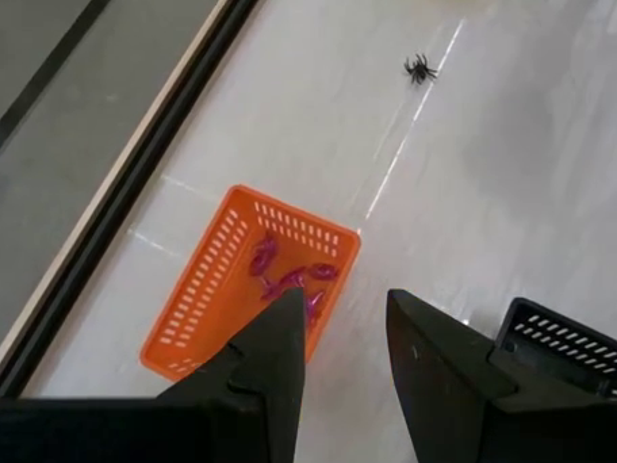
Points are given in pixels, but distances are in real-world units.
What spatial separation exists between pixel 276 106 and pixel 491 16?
9.39 inches

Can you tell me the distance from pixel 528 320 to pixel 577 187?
14.1 centimetres

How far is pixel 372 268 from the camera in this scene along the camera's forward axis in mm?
379

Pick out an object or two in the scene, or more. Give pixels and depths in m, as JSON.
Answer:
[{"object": "spider", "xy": [421, 68], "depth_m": 0.432}]

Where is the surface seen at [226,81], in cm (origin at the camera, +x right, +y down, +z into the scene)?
(-8.4, -15.4, 45.1)

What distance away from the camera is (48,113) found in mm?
1503

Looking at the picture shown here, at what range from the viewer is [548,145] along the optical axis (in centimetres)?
39.8

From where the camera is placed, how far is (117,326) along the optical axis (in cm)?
38.3

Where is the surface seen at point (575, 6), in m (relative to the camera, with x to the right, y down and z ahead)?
(0.270, -0.228, 0.440)

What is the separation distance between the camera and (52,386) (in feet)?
1.222

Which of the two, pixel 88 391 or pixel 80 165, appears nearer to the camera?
pixel 88 391

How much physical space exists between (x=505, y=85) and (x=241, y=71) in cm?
26.2

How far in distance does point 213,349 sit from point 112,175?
0.194m

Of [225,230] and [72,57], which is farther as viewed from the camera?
[72,57]

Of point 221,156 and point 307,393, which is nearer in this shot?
point 307,393

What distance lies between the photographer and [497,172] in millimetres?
394

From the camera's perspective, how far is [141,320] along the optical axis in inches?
15.09

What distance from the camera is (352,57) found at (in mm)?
446
